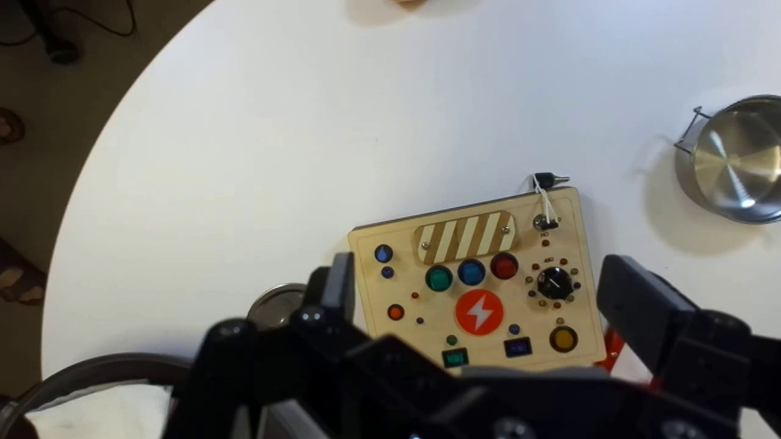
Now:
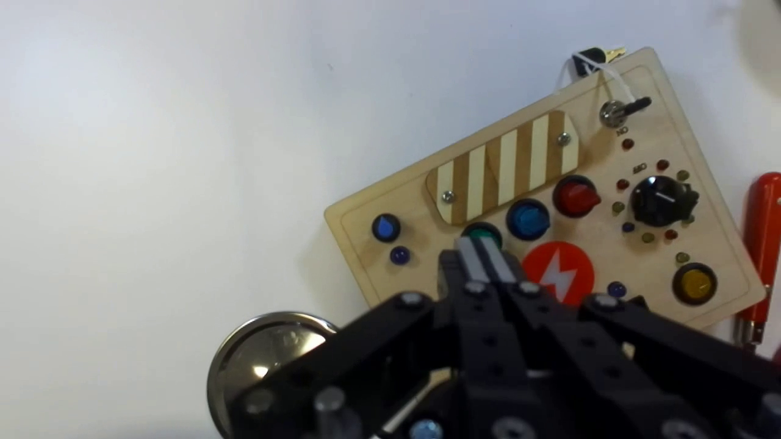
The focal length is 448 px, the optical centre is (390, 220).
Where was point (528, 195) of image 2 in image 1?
[475, 257]
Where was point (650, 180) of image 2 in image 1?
[555, 269]
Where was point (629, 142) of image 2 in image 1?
[547, 242]
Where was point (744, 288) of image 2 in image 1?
[594, 349]
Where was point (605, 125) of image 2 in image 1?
[534, 228]
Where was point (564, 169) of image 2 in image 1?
[501, 248]
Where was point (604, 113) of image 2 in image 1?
[536, 220]
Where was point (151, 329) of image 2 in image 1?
[218, 273]
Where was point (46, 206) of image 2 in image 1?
[172, 177]
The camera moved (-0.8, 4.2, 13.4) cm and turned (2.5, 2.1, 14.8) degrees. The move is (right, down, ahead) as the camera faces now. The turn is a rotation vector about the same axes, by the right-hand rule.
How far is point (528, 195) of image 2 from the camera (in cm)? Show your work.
Same point in image 1: (475, 257)
Lens distortion: small
With the camera's turn undone = (475, 257) rotated by (-2.5, -2.1, -14.8) degrees = (468, 255)
Shift in x = 468 - 528 = -60 px
Pixels from centre = 468 - 390 = 78 px
Depth = (focal length × move right - pixels from centre × move ahead) / shift = (448 × (-0.8) - 78 × 13.4) / (-60) = (-358.4 - 1045.2) / (-60) = -1403.6 / (-60) = 23.4 cm
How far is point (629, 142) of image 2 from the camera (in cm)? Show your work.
Same point in image 1: (547, 242)
Lens distortion: small
With the camera's turn undone = (547, 242) rotated by (-2.5, -2.1, -14.8) degrees = (532, 223)
Shift in x = 532 - 629 = -97 px
Pixels from centre = 532 - 390 = 142 px
Depth = (focal length × move right - pixels from centre × move ahead) / shift = (448 × (-0.8) - 142 × 13.4) / (-97) = (-358.4 - 1902.8) / (-97) = -2261.2 / (-97) = 23.3 cm
